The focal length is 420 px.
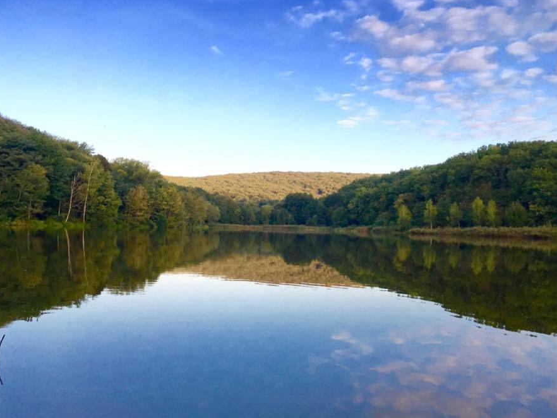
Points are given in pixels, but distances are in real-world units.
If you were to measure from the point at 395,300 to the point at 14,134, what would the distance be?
65.3 meters

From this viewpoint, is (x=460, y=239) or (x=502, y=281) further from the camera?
(x=460, y=239)

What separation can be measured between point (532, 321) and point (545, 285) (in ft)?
22.9

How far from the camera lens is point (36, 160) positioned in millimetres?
61239

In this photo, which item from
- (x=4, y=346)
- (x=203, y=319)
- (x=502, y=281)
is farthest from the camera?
(x=502, y=281)

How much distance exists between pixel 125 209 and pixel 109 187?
814 centimetres

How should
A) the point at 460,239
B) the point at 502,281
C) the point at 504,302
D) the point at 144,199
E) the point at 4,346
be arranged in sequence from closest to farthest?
the point at 4,346 → the point at 504,302 → the point at 502,281 → the point at 460,239 → the point at 144,199

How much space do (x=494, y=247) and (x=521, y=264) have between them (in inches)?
727

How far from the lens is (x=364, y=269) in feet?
73.8

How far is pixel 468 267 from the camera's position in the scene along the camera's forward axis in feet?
76.6

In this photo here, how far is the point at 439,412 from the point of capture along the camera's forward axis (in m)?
5.88

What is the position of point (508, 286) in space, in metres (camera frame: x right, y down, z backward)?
(9.07, 3.08, -16.55)

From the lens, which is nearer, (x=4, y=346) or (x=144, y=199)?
(x=4, y=346)

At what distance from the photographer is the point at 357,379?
694 cm

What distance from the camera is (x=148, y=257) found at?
83.4 ft

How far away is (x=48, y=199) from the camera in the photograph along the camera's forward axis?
6361 cm

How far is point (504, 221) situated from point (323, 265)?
6335cm

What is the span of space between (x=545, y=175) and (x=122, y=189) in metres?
74.0

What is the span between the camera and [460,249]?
3985cm

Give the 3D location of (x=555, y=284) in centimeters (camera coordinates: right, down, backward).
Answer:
(1142, 312, -1732)

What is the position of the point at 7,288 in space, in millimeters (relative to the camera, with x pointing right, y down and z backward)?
(-8488, 2483, -13168)

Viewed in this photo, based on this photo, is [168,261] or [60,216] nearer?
[168,261]

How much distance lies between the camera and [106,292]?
13520 millimetres
